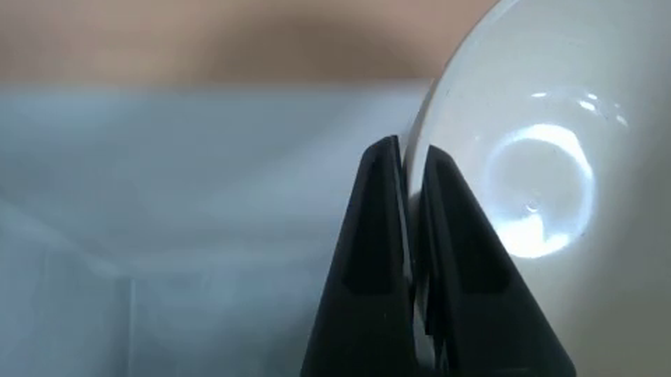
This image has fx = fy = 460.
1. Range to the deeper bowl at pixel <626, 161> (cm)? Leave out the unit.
15.1
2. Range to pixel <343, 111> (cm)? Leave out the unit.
30.9
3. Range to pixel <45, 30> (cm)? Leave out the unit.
19.4
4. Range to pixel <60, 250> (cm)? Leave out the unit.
59.0
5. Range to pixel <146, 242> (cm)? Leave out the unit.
60.7
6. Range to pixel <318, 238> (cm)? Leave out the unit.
72.4
